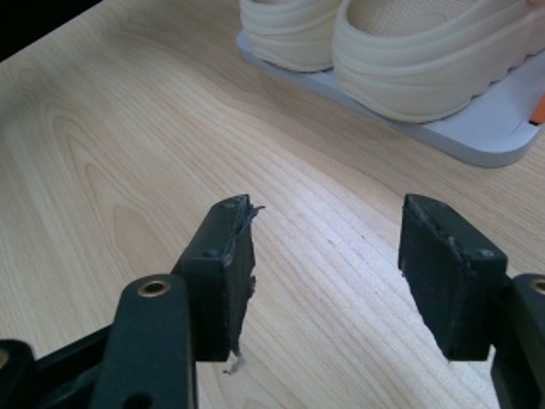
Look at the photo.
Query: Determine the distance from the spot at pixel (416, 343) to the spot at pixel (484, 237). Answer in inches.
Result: 4 inches
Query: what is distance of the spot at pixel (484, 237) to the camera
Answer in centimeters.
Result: 8 centimeters
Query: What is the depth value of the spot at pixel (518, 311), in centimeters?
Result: 6 centimeters
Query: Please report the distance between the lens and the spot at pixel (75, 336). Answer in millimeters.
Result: 212 millimeters
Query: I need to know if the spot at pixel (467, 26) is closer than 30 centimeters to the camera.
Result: yep
